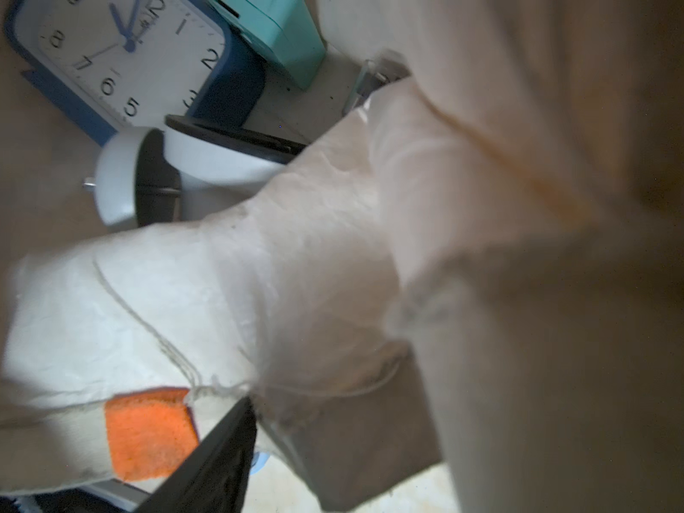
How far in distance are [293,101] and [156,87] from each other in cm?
8.9

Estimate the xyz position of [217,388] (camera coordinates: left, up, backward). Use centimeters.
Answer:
(4.1, -4.1, -9.7)

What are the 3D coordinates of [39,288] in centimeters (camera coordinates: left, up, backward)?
(10.1, -1.0, -10.1)

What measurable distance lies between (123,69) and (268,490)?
312 millimetres

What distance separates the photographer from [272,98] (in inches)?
8.19

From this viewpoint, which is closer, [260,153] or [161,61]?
[260,153]

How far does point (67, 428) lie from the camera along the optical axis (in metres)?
0.11

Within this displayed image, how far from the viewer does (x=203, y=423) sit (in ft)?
0.34

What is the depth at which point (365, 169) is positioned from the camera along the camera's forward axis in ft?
0.27

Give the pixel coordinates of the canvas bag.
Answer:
[297,266]

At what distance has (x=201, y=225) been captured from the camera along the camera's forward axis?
8.9 cm

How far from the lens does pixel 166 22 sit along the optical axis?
7.50 inches

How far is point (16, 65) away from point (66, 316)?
8.14 inches

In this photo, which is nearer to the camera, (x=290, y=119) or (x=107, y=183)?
(x=107, y=183)

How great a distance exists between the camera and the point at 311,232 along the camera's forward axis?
8.3cm

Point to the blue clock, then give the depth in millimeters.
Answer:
[128, 58], 198 millimeters

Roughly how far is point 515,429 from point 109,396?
0.13 m

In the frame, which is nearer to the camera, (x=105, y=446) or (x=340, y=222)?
(x=340, y=222)

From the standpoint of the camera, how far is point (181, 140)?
0.334 ft

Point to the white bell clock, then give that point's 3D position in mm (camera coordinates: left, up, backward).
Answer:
(213,159), at (44, 31, -101)
